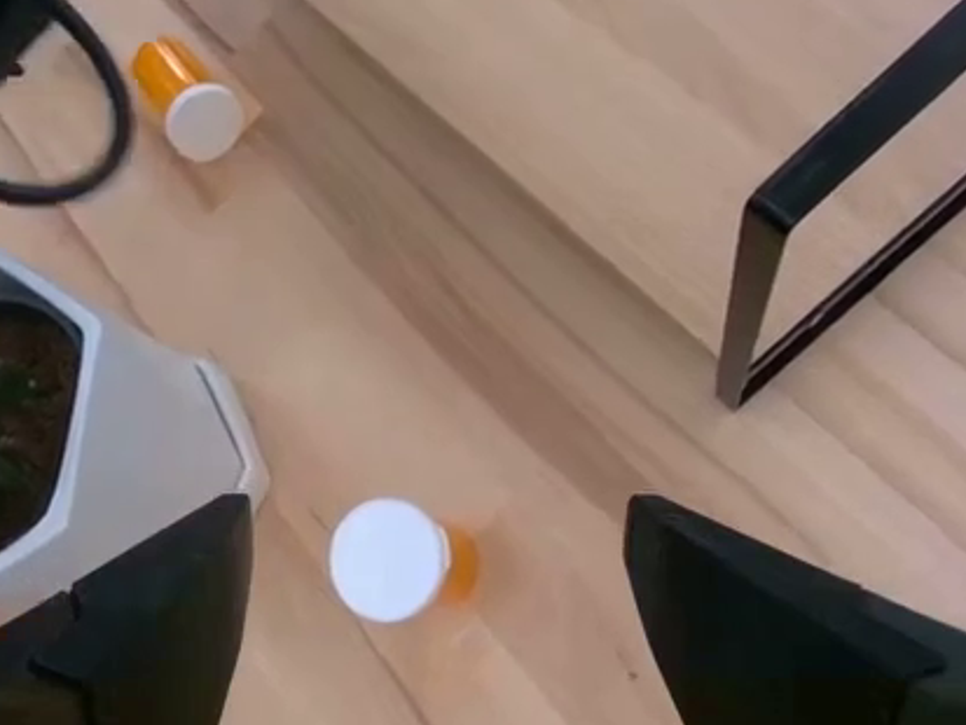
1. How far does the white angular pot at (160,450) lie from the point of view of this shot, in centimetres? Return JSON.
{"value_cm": 30.9}
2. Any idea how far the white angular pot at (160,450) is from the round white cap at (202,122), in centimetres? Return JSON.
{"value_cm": 21.4}
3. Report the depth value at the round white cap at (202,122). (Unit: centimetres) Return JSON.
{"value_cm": 43.0}
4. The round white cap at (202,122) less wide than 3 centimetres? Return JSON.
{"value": false}
